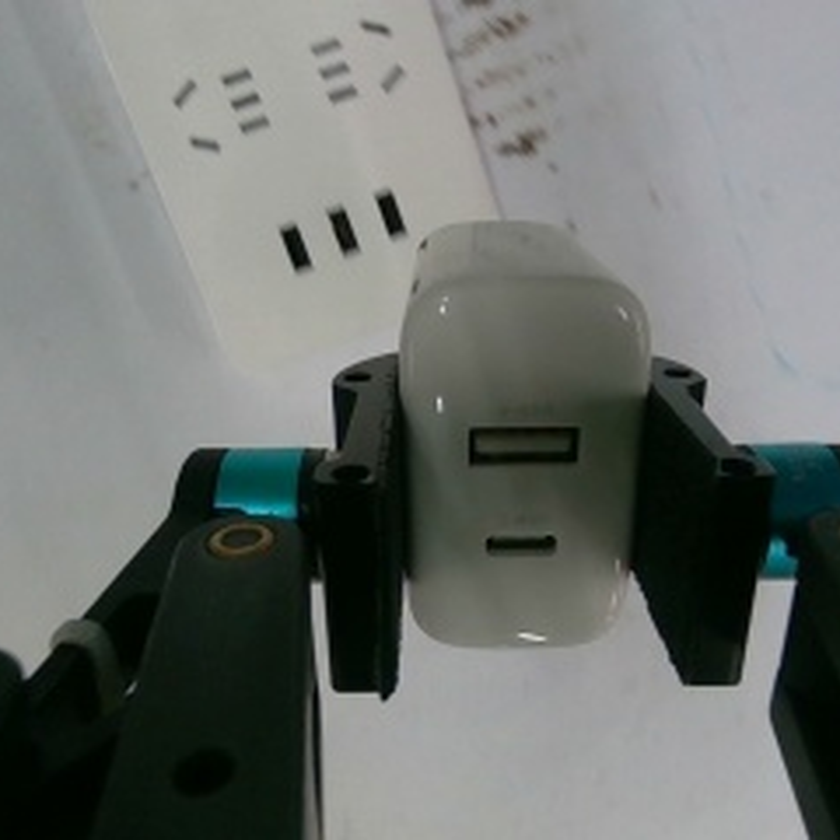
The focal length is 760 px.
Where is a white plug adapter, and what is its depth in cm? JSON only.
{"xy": [523, 327], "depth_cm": 9.4}
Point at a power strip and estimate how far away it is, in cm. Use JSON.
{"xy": [292, 96], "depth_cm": 20.4}
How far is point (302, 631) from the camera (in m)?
0.06
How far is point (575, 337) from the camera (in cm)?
9.4
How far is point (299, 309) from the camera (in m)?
0.21
